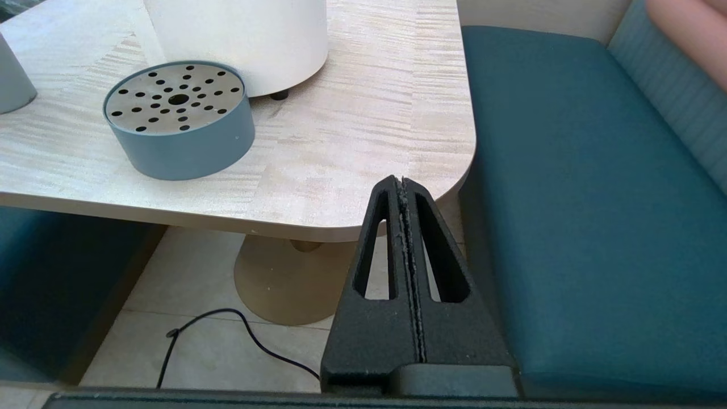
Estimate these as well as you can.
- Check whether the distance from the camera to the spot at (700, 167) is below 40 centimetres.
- Nope
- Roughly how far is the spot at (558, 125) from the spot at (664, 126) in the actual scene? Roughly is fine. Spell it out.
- Thirty centimetres
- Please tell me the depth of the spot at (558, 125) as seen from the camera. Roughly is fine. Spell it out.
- Ninety-two centimetres
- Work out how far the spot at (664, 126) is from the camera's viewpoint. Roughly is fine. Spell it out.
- Ninety-four centimetres
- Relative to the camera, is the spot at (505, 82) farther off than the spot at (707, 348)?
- Yep
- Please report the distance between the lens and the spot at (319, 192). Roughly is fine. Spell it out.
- Thirty-two centimetres
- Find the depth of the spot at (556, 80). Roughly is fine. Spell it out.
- One hundred seven centimetres
